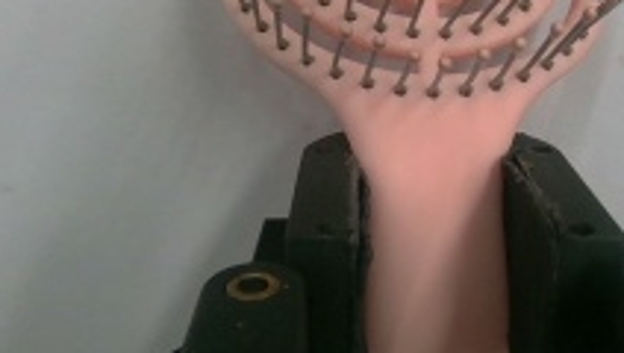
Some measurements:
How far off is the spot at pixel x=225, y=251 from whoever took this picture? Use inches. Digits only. 4.8
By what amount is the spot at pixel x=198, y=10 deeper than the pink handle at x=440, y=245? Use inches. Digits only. 1.8
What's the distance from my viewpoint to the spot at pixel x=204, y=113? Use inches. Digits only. 5.0
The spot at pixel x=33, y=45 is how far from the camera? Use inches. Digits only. 5.1
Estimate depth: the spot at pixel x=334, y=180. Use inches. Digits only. 3.4
